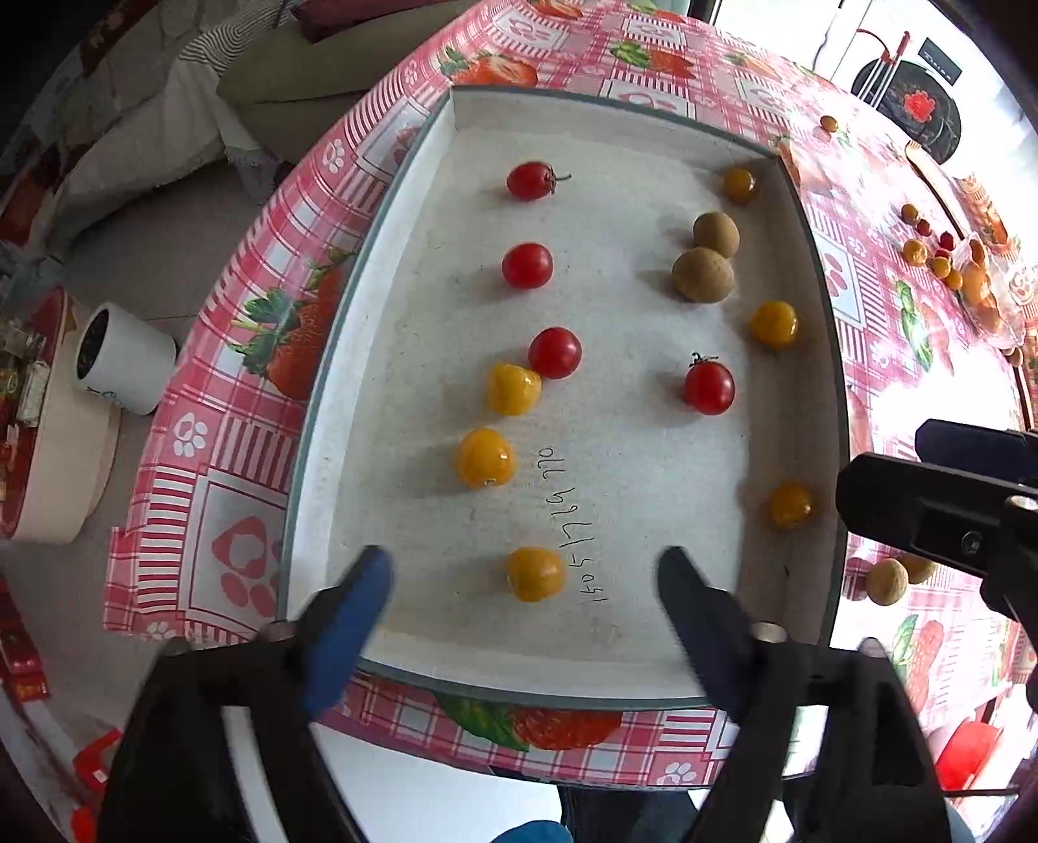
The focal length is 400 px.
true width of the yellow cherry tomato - 2 centimeters
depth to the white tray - 16 centimeters
